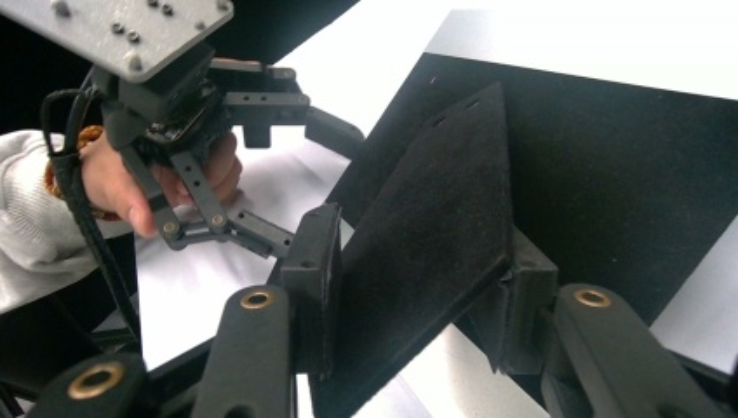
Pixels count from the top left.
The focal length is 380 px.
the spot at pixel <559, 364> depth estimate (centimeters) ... 6.8
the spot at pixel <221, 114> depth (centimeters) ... 22.2
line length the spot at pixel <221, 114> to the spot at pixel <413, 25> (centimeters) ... 23.3
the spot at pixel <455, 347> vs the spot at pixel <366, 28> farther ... spot at pixel <366, 28>
